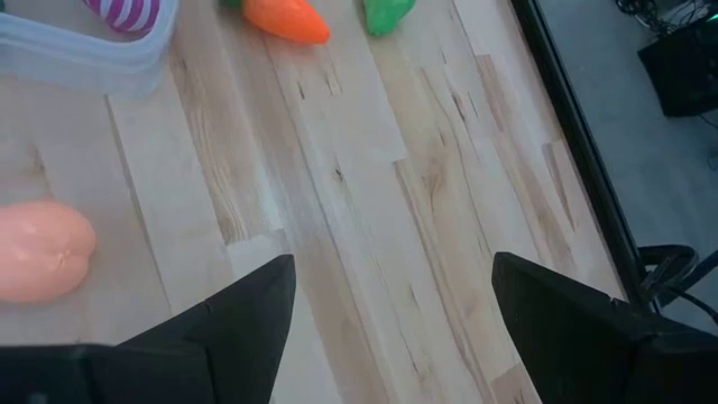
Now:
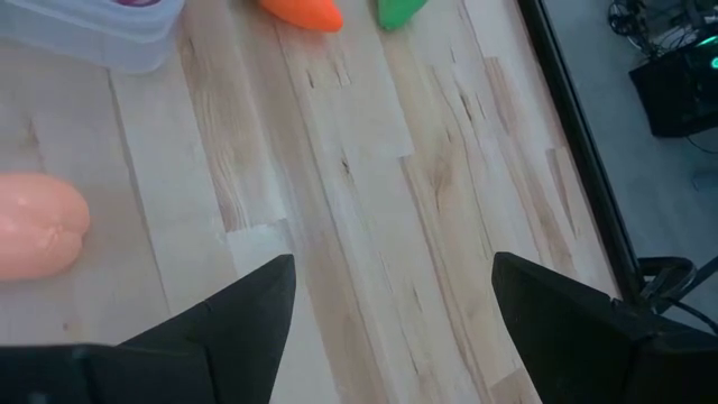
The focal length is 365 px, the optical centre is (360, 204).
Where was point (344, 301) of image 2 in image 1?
[343, 305]
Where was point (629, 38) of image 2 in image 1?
[637, 17]
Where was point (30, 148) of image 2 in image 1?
[37, 176]
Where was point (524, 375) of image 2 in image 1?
[523, 371]
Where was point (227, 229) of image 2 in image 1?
[226, 242]
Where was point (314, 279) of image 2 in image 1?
[312, 286]
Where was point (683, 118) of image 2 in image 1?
[695, 96]
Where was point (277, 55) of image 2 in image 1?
[268, 69]
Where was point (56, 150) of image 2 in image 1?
[61, 176]
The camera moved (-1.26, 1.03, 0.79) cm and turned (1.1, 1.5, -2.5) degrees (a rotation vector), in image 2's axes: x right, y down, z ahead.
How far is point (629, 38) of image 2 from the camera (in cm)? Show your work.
Same point in image 1: (637, 17)
Lens distortion: small
Corrected for the turn = (637, 17) rotated by (-1.1, -1.5, 2.5) degrees = (627, 41)
Parallax in y = 41 − 38 = 3 px, too small to triangulate
Depth ≈ 252.1 cm
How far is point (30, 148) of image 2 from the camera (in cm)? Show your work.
Same point in image 1: (37, 176)
Lens distortion: small
Corrected for the turn = (37, 176) rotated by (-1.1, -1.5, 2.5) degrees = (22, 168)
Parallax in y = 168 − 148 = 20 px
Pixels from centre = 168 − 204 = -36 px
Depth = (focal length × move down − pixels from centre × move ahead) ÷ parallax = (365 × 1.03 − (-36) × 0.79) ÷ 20 = (375.95 − (-28.44)) ÷ 20 = 404.39 ÷ 20 = 20.2 cm
